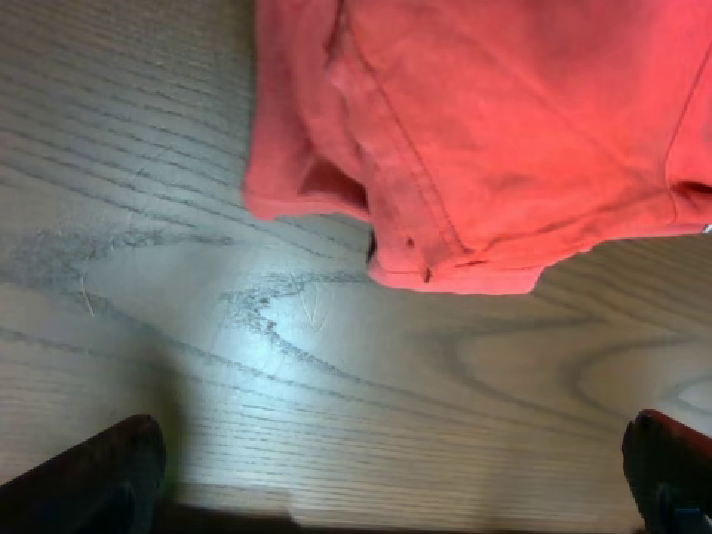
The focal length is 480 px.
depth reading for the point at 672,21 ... 16 centimeters
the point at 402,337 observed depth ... 27 centimeters
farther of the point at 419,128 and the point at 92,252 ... The point at 92,252
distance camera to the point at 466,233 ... 21 centimeters
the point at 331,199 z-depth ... 21 centimeters
